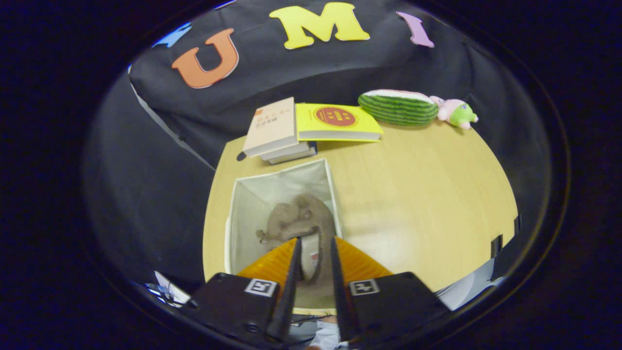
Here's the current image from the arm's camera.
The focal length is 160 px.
Need depth of the watermelon-slice plush at 398,107 from the camera. Answer: 41.8 cm
Who's farther from the camera here, the yellow book at 337,122 or the open white fabric storage box at 252,204? Answer: the yellow book
For the log: distance between the open white fabric storage box at 252,204 and the surface at 412,229? Answer: 38.6 cm
